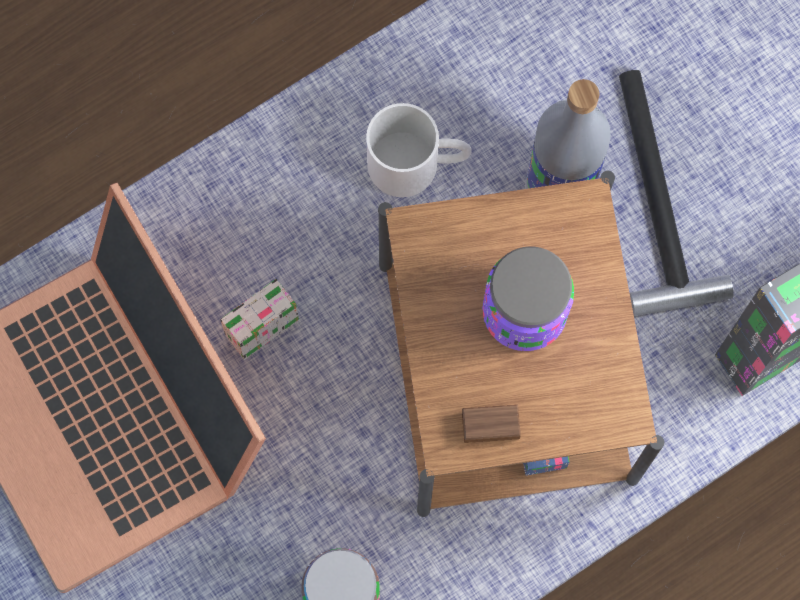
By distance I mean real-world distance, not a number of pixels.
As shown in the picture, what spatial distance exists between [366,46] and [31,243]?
1087mm

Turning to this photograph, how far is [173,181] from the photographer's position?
2.263 metres

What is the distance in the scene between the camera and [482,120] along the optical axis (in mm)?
2283

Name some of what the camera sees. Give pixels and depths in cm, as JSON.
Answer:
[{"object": "bottle", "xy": [570, 139], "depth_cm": 204.0}, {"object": "box", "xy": [260, 319], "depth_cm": 215.0}]

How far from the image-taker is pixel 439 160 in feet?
7.363

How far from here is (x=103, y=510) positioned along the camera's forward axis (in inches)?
84.85

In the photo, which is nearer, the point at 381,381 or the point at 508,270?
the point at 508,270

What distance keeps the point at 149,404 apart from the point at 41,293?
0.173 m

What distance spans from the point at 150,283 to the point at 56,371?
0.187 metres

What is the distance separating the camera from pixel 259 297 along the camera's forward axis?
7.074 feet

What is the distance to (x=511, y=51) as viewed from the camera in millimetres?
2305

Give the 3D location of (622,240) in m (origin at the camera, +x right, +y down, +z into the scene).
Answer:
(0.246, -0.066, 2.248)

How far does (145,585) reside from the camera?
214.7cm

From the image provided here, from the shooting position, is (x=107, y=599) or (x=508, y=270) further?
(x=107, y=599)

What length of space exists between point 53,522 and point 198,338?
0.289m

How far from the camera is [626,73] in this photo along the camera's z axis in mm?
2273

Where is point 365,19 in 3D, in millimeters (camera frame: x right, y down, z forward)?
(-56, -458, 3325)

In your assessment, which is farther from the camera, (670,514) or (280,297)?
(670,514)
